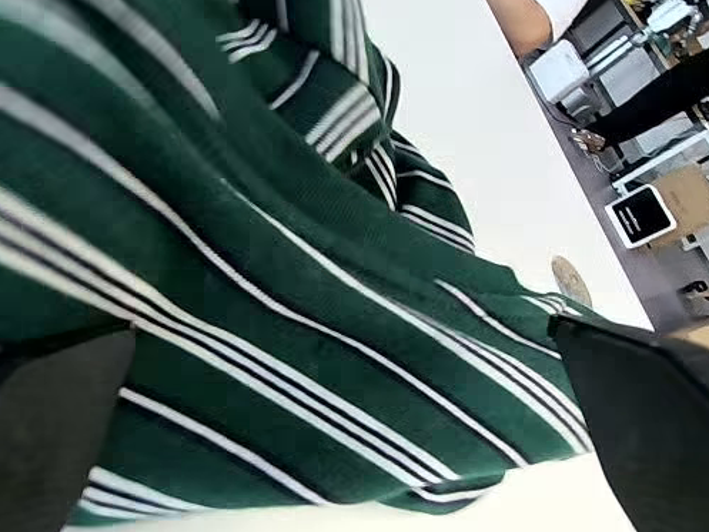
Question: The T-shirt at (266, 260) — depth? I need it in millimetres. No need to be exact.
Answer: Roughly 115 millimeters

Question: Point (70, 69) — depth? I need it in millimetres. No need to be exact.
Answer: Roughly 98 millimeters

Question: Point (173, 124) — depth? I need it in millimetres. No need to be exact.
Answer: Roughly 110 millimeters

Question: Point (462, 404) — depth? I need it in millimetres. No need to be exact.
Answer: Roughly 135 millimeters

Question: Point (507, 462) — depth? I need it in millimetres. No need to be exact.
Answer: Roughly 141 millimeters

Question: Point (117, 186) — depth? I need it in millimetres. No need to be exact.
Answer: Roughly 100 millimeters

